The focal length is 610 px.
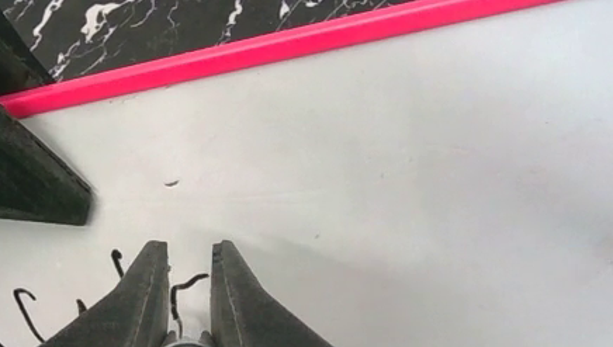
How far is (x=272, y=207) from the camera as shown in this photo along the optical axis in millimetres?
170

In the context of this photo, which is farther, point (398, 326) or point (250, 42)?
point (398, 326)

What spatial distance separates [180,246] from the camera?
0.18m

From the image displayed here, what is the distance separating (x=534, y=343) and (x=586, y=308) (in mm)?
18

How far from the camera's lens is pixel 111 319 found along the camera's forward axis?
0.294 feet

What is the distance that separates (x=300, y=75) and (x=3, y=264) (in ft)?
0.37

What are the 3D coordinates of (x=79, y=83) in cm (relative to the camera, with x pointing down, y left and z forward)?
(-2.3, 5.9, 15.1)

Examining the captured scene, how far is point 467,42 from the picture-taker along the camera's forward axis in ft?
0.48

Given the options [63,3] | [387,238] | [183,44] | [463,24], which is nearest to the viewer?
[463,24]

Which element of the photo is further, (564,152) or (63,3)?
(63,3)

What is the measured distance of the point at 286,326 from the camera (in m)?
0.09

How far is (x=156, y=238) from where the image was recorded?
17.6cm

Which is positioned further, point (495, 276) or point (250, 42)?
point (495, 276)

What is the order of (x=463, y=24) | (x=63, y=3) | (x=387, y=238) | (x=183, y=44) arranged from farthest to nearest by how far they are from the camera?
(x=63, y=3) > (x=183, y=44) > (x=387, y=238) > (x=463, y=24)

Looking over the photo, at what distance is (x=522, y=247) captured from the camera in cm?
17.5

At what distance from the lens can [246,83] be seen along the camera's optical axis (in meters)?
0.15

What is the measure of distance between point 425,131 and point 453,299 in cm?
5.5

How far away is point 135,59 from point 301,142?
0.35 meters

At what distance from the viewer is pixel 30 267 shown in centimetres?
18.3

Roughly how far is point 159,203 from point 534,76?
0.10 metres

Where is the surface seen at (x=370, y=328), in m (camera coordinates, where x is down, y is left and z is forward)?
(0.047, -0.018, 0.191)

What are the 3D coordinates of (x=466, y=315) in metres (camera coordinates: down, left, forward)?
(0.041, -0.045, 0.187)

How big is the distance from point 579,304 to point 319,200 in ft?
0.26
